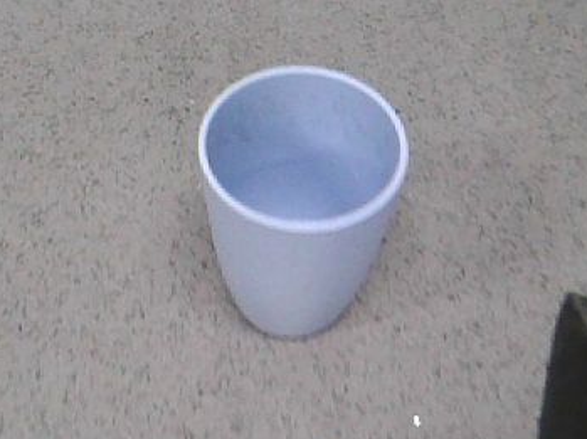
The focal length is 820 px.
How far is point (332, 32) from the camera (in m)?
0.500
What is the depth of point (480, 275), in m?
0.394
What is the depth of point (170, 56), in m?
0.484
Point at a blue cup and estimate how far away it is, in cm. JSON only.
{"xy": [303, 197], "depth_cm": 37.5}
